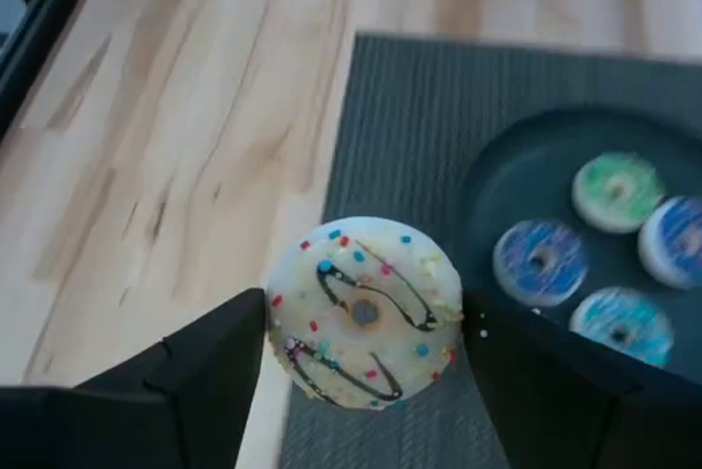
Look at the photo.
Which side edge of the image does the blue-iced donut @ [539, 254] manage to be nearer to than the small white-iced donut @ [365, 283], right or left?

Right.

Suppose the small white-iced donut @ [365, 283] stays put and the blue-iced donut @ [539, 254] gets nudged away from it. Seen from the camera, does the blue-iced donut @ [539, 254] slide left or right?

Right.

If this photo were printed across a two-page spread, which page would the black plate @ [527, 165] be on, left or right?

Right.

